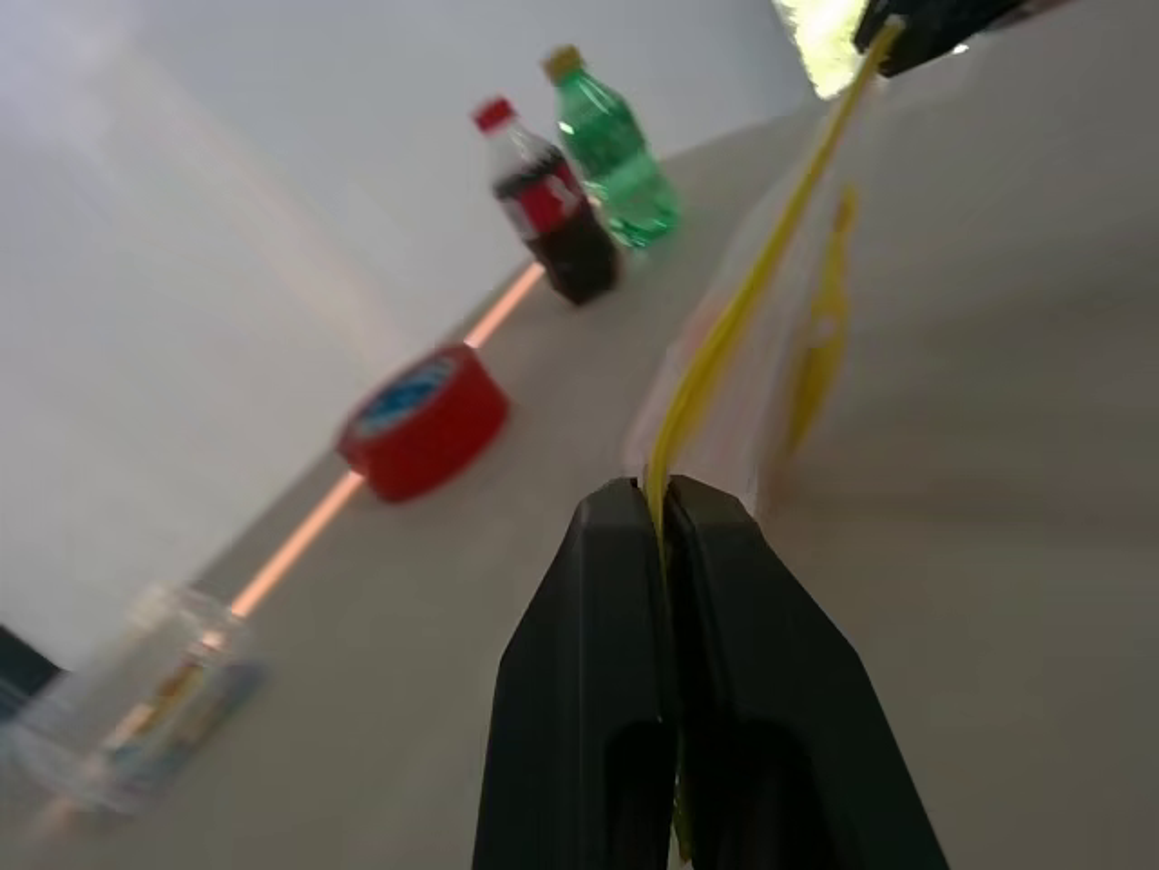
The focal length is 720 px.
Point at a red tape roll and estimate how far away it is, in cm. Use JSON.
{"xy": [431, 417], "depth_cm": 44.1}
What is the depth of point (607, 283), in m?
0.562
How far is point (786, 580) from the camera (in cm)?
7.1
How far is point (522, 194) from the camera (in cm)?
54.1
